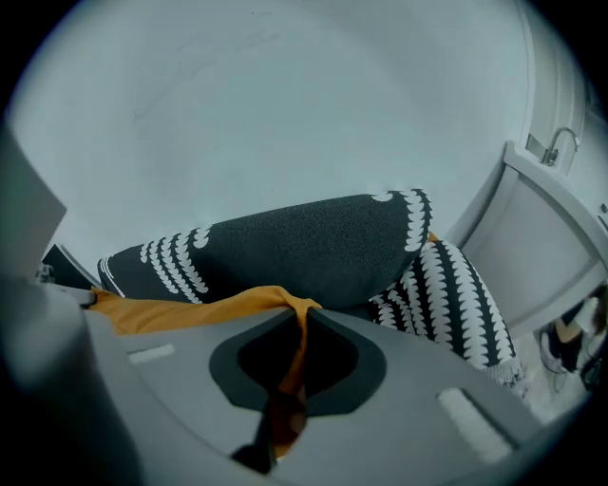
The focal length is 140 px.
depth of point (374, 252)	28.1cm
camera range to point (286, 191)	27.2cm
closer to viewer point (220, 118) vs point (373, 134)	Point (220, 118)
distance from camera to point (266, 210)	29.6cm
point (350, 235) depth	27.0cm
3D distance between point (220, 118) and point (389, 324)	58.1cm
